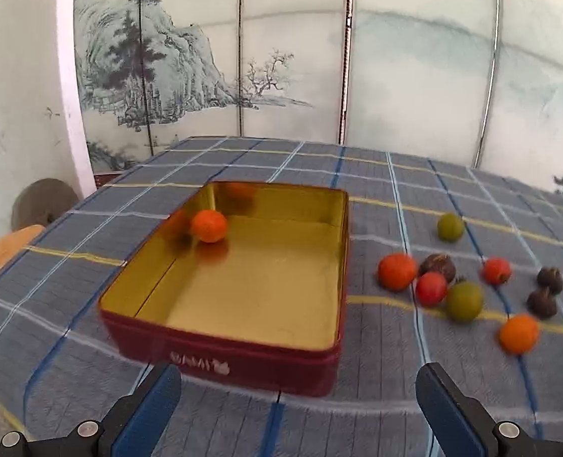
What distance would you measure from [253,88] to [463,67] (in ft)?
2.63

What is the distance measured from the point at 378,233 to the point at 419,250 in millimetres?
56

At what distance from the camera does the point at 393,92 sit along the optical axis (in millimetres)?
920

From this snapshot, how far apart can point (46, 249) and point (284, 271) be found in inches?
13.78

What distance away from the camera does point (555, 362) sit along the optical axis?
18.2 cm

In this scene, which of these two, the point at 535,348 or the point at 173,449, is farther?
the point at 535,348

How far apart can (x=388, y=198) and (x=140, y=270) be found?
1.215 feet

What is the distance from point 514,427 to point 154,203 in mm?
490

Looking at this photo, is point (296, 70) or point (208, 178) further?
point (296, 70)

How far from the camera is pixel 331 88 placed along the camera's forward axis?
99.6cm

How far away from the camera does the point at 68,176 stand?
1.52 m

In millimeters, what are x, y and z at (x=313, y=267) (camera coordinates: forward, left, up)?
(310, -33, -39)

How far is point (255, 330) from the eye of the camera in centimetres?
23.8

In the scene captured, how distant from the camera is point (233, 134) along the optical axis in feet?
4.38

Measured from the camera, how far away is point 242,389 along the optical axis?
0.625 ft

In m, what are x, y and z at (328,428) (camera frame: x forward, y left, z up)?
(0.162, -0.029, -0.124)

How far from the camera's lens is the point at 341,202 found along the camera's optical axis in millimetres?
358

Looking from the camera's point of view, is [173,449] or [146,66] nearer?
[173,449]

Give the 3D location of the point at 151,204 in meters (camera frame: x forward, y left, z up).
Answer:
(0.452, 0.201, 0.042)

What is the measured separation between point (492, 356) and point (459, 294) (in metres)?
0.06

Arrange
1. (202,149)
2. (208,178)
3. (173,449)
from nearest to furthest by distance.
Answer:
(173,449) < (208,178) < (202,149)

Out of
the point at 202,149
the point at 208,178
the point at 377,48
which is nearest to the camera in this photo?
the point at 208,178

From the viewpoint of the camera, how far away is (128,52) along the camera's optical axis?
1.21 meters
